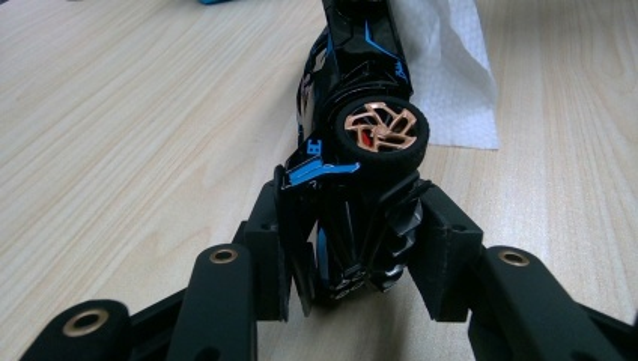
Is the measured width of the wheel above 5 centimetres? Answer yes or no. No.
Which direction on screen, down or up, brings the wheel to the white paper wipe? Up.
